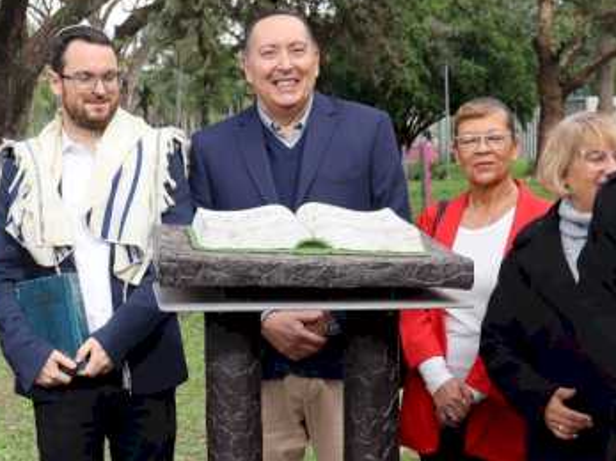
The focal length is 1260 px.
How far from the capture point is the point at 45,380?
4.16 metres

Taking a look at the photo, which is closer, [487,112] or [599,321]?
[599,321]

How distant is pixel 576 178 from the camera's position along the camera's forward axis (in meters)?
4.10

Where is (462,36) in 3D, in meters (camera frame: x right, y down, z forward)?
(3.90, -4.96, 33.13)

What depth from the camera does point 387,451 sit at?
10.6 feet

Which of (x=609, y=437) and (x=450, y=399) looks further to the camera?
(x=450, y=399)

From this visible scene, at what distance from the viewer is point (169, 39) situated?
60.4 feet

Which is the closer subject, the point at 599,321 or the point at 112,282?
the point at 599,321

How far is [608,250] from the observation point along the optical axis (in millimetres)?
3486

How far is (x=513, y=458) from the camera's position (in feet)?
13.9

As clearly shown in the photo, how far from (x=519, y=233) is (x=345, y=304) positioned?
3.85 ft

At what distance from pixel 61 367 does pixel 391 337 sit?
1.37 m

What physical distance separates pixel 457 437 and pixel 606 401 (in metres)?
0.95

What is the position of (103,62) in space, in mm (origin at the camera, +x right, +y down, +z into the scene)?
(-694, -569, 4253)

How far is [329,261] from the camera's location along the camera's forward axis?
2975 millimetres

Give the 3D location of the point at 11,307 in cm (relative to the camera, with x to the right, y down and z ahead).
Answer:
(-103, 27, 427)

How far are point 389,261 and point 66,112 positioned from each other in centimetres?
172

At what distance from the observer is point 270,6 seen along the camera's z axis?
1808 centimetres

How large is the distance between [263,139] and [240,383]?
1.33 meters

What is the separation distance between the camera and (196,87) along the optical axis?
22658 millimetres

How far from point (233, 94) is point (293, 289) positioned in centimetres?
3113
